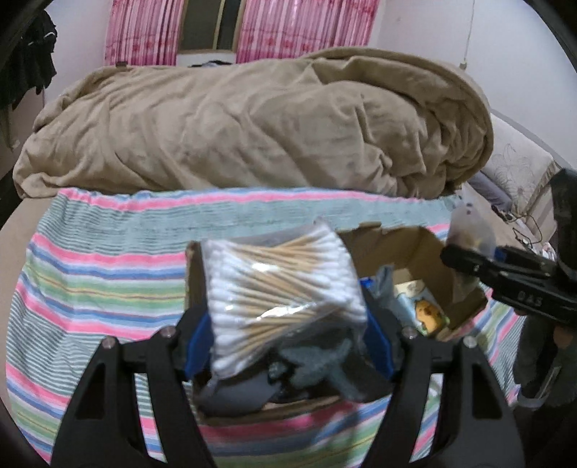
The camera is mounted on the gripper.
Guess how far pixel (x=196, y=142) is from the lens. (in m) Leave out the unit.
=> 0.295
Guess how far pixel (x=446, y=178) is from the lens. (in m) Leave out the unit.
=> 0.552
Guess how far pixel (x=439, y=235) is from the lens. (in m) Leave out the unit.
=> 0.337
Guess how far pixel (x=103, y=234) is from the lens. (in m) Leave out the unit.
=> 0.200
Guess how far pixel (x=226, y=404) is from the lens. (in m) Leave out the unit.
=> 0.077
